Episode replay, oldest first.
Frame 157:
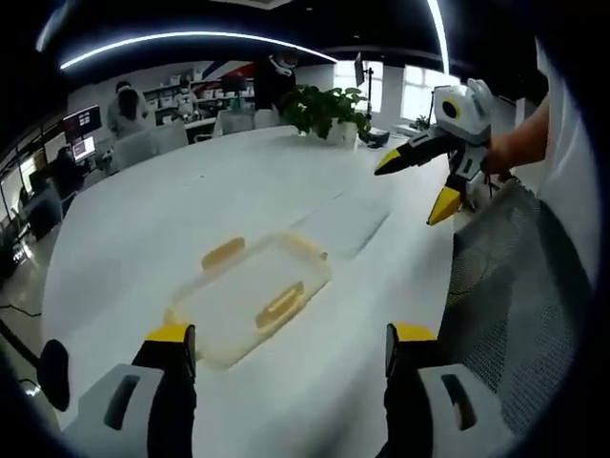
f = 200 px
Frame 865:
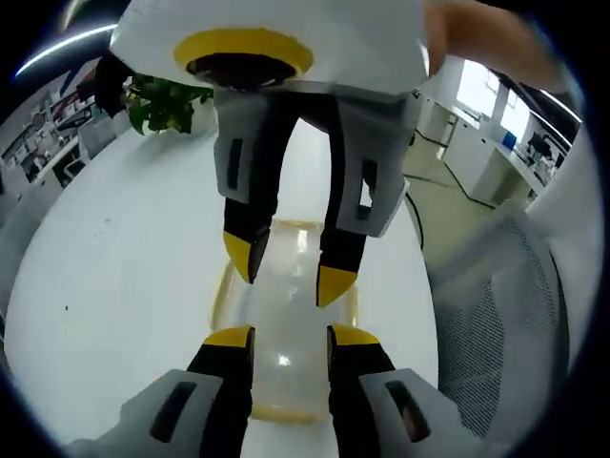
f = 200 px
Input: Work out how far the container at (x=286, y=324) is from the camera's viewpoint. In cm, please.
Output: 20.9 cm
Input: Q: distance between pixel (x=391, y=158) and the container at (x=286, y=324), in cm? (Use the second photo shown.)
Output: 19.8 cm
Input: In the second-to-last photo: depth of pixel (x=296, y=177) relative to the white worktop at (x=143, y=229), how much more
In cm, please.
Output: 18.0 cm
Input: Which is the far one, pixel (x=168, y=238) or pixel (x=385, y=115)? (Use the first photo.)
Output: pixel (x=385, y=115)
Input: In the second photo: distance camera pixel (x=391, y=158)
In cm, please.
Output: 7.0 cm
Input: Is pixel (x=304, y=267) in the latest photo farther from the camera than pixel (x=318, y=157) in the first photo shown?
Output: no
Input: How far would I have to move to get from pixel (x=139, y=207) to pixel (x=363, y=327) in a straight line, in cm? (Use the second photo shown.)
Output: 45.1 cm
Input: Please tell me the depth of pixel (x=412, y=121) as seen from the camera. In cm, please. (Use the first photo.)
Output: 390.1 cm
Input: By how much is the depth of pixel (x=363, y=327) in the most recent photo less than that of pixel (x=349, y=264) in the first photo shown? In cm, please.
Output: 4.3 cm
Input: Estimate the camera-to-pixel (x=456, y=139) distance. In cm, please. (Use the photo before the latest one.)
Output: 19.7 cm
